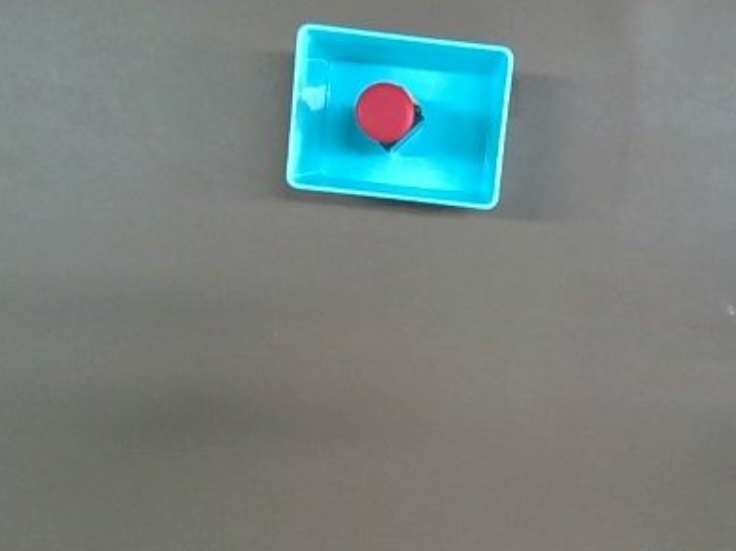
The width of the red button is 38 mm.
